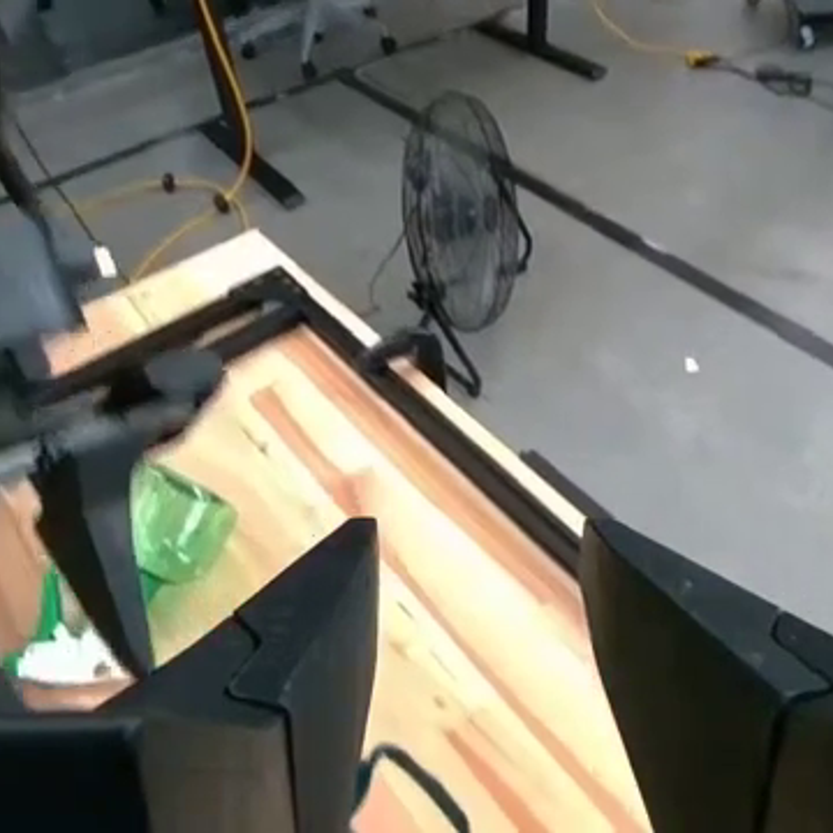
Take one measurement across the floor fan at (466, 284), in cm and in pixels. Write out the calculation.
Real size ≈ 70.1 cm
Edge pixels: (466, 96), (466, 387)
Size in the image = 387 - 96 = 291 px
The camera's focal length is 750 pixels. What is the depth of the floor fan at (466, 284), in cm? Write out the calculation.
Depth = focal length * real size / size in the image = 750 * 70.1 / 291 = 180.7 cm
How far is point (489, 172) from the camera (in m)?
1.85
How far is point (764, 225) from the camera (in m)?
2.28
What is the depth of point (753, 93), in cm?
284.6
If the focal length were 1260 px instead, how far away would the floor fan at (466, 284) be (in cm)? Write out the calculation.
Depth = focal length * real size / size in the image = 1260 * 70.1 / 291 = 303.5 cm
